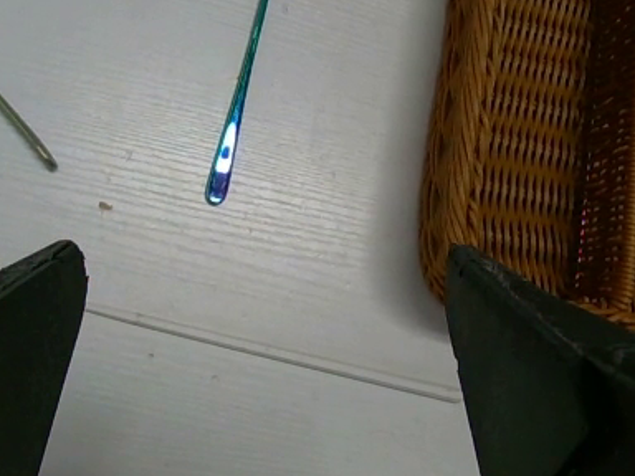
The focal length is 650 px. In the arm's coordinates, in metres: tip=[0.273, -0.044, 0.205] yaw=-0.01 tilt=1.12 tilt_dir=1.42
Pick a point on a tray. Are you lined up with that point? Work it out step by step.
Tray: pixel (472, 113)
Where the gripper would land if lowered straight down: (174, 297)
Gap right in the picture ≈ 0.132 m
Gap up in the picture ≈ 0.086 m
Picture right, in the arm's axes = (cos(yaw), sin(yaw)) = (cos(-0.01), sin(-0.01)) = (1.000, -0.010)
Picture up, in the arm's axes = (-sin(yaw), cos(yaw)) = (0.010, 1.000)
Move = gap right * picture right + gap up * picture up = 0.132 * (1.000, -0.010) + 0.086 * (0.010, 1.000) = (0.133, 0.085) m
Target = tip + move = (0.273, -0.044) + (0.133, 0.085) = (0.406, 0.041) m
Distance to move = sqrt(0.133^2 + 0.085^2) = 0.158 m
Lined up (within 0.02 m)? 0.158 >= 0.02, so no
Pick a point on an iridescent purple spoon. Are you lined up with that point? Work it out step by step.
Iridescent purple spoon: pixel (262, 30)
Where the gripper would land if lowered straight down: (174, 297)
Gap right in the picture ≈ 0.042 m
Gap up in the picture ≈ 0.151 m
Picture right, in the arm's axes = (cos(yaw), sin(yaw)) = (cos(-0.01), sin(-0.01)) = (1.000, -0.010)
Picture up, in the arm's axes = (-sin(yaw), cos(yaw)) = (0.010, 1.000)
Move = gap right * picture right + gap up * picture up = 0.042 * (1.000, -0.010) + 0.151 * (0.010, 1.000) = (0.044, 0.151) m
Target = tip + move = (0.273, -0.044) + (0.044, 0.151) = (0.317, 0.107) m
Distance to move = sqrt(0.044^2 + 0.151^2) = 0.157 m
Lined up (within 0.02 m)? 0.157 >= 0.02, so no
